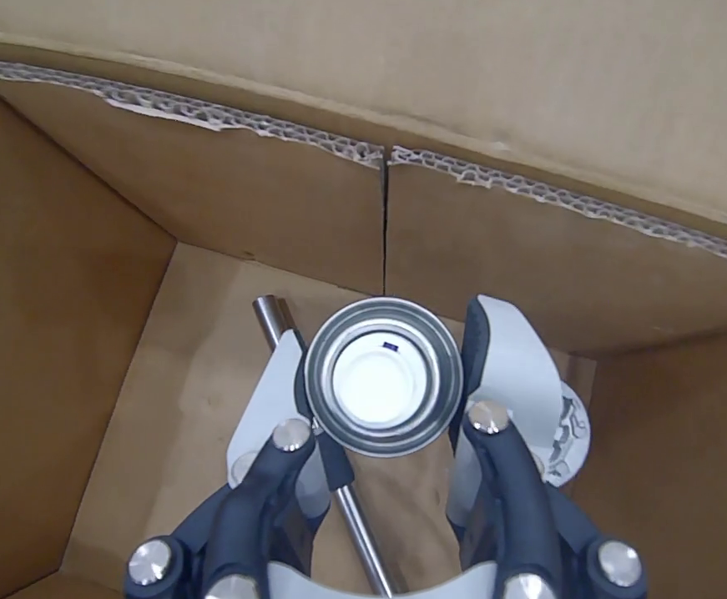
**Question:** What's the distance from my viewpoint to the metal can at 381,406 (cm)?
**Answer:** 9.7 cm

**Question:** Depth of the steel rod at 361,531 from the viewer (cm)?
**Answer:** 21.7 cm

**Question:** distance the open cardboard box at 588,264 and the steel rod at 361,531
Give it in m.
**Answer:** 0.182 m

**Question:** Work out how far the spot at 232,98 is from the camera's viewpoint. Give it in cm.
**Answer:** 11.3 cm

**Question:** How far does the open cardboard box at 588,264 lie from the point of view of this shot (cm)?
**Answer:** 13.0 cm

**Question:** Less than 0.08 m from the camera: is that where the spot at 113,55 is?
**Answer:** no

